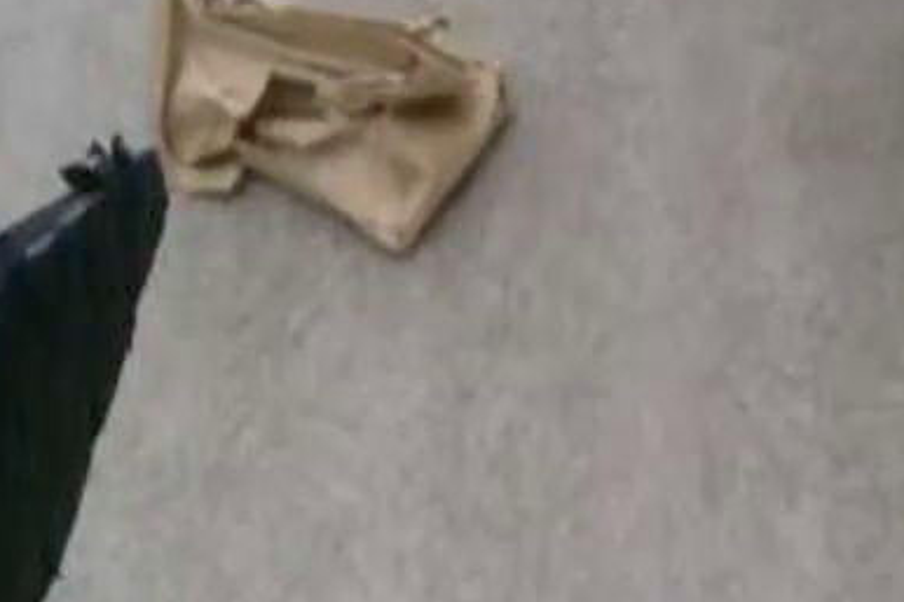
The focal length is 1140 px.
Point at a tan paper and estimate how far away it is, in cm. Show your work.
Pixel: (361, 113)
Edges: (159, 75), (483, 150)
Size in the image = sqrt((483 - 159)^2 + (150 - 75)^2) = 333 px
True size ≈ 15.1 cm
Distance from the camera = focal length * true size / size in the image = 1140 * 15.1 / 333 = 51.7 cm
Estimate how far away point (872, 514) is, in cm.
39.6
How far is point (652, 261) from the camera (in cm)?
46.5
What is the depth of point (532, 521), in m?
0.412
